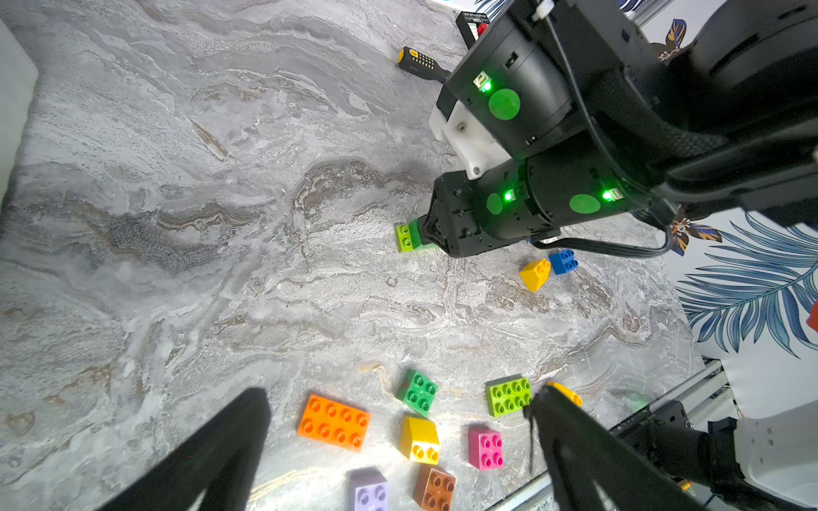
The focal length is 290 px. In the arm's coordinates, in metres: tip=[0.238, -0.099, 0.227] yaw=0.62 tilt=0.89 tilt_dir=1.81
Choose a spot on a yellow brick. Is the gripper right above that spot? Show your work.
Yellow brick: pixel (534, 274)
Going straight down, the gripper lands at: (311, 368)
Error right in the picture ~ 0.295 m
Error up in the picture ~ 0.110 m
Picture right, in the arm's axes = (cos(yaw), sin(yaw)) = (cos(0.62), sin(0.62)) = (0.814, 0.581)
Picture up, in the arm's axes = (-sin(yaw), cos(yaw)) = (-0.581, 0.814)
Move = error right * picture right + error up * picture up = 0.295 * (0.814, 0.581) + 0.110 * (-0.581, 0.814) = (0.176, 0.261) m
Target = tip + move = (0.238, -0.099) + (0.176, 0.261) = (0.414, 0.162) m
Distance to move = sqrt(0.176**2 + 0.261**2) = 0.315 m
Lined up (within 0.02 m)? 0.315 >= 0.02, so no
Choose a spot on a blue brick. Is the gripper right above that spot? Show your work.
Blue brick: pixel (562, 262)
Going straight down, the gripper lands at: (311, 368)
Error right in the picture ~ 0.360 m
Error up in the picture ~ 0.134 m
Picture right, in the arm's axes = (cos(yaw), sin(yaw)) = (cos(0.62), sin(0.62)) = (0.814, 0.581)
Picture up, in the arm's axes = (-sin(yaw), cos(yaw)) = (-0.581, 0.814)
Move = error right * picture right + error up * picture up = 0.360 * (0.814, 0.581) + 0.134 * (-0.581, 0.814) = (0.215, 0.318) m
Target = tip + move = (0.238, -0.099) + (0.215, 0.318) = (0.453, 0.219) m
Distance to move = sqrt(0.215**2 + 0.318**2) = 0.384 m
Lined up (within 0.02 m)? 0.384 >= 0.02, so no
